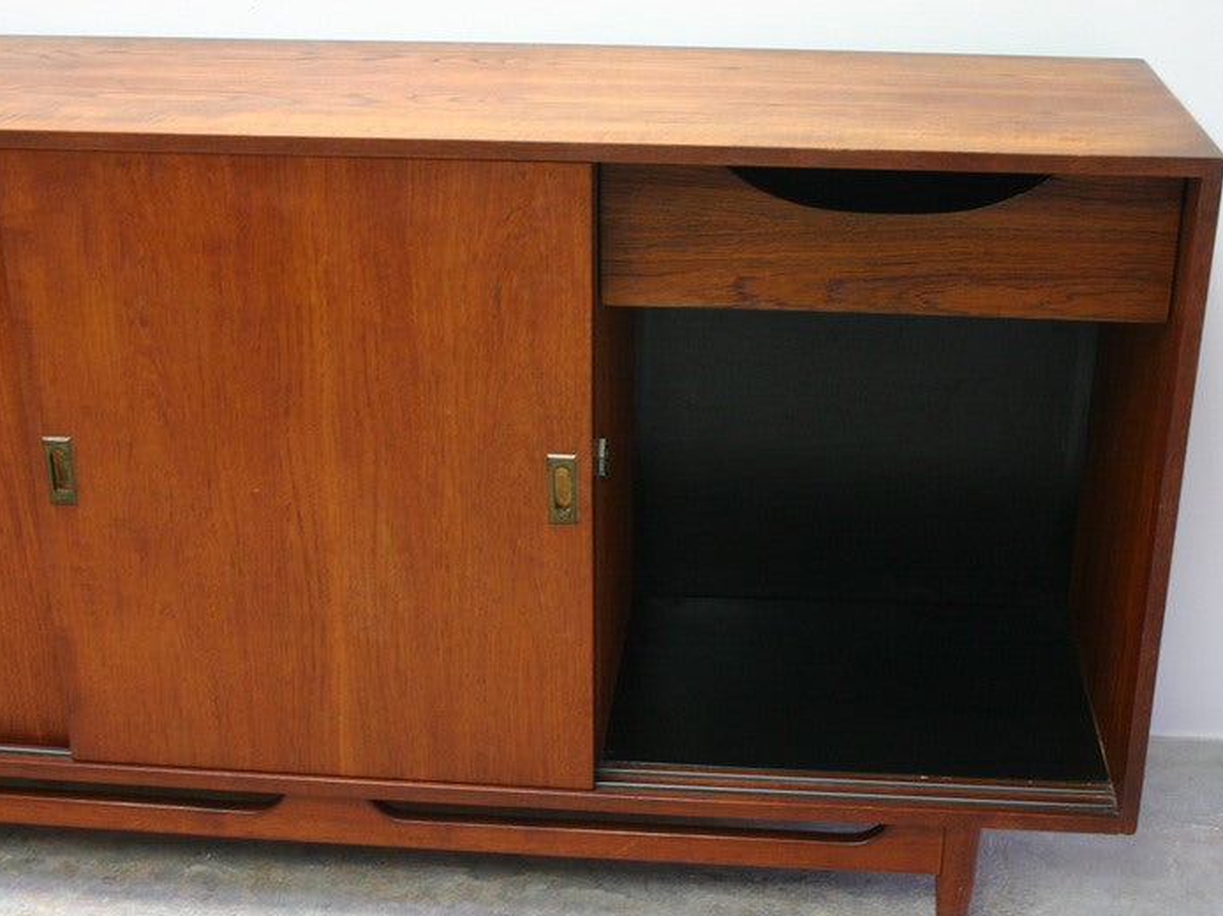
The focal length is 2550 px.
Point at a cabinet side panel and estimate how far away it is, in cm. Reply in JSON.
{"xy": [1137, 501], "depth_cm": 221.3}
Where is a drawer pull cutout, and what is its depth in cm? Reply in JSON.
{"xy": [887, 189], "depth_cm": 223.2}
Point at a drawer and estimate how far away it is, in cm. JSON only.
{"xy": [890, 245], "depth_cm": 211.4}
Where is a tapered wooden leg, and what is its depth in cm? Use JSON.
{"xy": [954, 888], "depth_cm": 233.4}
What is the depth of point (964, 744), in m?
2.378
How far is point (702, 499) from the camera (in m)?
2.698
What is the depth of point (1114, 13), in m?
2.469
